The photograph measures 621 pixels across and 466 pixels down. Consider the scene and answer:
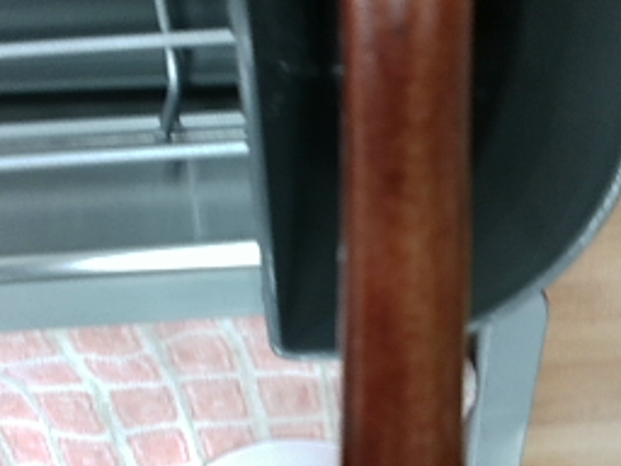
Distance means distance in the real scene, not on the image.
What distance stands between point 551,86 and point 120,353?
13.6 cm

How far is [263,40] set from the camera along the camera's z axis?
10.3 centimetres

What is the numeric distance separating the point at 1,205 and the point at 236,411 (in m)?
0.096

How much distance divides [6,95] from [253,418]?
123 mm

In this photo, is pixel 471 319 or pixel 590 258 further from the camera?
pixel 590 258

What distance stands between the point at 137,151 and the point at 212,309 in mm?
46

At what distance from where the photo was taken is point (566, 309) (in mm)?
342

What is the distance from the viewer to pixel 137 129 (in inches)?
8.03

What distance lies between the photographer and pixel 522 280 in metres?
0.121

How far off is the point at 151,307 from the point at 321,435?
9.4 cm

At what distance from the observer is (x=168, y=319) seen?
6.82 inches

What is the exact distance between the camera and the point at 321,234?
155mm

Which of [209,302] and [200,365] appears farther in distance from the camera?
[200,365]

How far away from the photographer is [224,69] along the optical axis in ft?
0.718

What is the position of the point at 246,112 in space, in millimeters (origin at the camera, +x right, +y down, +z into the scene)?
(-9, -16, 101)

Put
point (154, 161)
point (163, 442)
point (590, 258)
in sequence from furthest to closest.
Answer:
point (590, 258) > point (163, 442) > point (154, 161)

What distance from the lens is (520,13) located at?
0.457 ft

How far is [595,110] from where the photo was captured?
0.109 metres

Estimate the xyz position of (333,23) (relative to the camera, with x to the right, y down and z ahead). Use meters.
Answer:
(0.006, -0.056, 0.196)

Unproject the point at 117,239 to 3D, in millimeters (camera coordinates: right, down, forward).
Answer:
(-42, 1, 165)

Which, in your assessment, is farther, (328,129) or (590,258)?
(590,258)

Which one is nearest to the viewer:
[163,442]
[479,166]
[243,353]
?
[479,166]

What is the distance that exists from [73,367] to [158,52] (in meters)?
0.093
